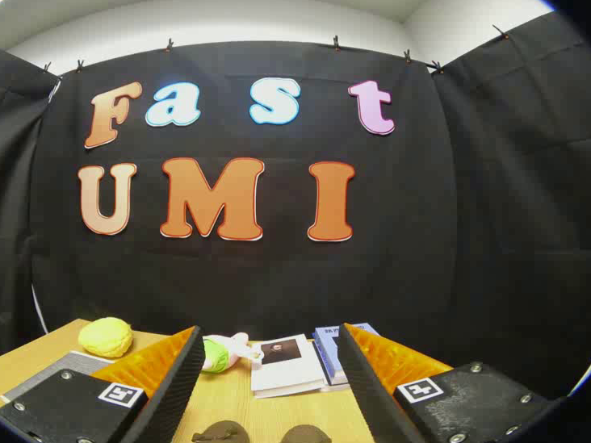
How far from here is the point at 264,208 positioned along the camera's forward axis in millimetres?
871

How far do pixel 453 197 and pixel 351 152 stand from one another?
0.465 m

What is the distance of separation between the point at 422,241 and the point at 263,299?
0.625 metres

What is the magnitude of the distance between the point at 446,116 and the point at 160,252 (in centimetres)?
134.0

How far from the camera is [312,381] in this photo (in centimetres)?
45.9

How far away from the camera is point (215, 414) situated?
376 millimetres

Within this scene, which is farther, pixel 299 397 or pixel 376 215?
pixel 376 215

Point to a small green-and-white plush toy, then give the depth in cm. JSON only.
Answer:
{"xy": [224, 353], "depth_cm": 53.0}

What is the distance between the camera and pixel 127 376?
75 millimetres

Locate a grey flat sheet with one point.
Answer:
(42, 378)

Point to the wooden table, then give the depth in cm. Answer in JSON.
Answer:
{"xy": [247, 411], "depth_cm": 40.0}

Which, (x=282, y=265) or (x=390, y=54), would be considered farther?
(x=390, y=54)

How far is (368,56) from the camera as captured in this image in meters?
0.962

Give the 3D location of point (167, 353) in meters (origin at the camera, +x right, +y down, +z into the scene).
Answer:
(-0.061, 0.076, 0.104)

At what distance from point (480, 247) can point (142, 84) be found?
5.074ft

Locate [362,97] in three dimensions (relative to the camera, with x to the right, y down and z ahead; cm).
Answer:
(27.9, -56.8, 93.3)

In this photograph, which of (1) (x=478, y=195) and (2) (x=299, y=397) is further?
(1) (x=478, y=195)

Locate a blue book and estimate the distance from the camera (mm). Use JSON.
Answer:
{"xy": [329, 347], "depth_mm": 552}

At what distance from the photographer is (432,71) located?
1014 millimetres

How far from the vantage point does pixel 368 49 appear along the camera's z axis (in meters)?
1.016

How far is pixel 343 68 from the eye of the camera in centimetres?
94.0
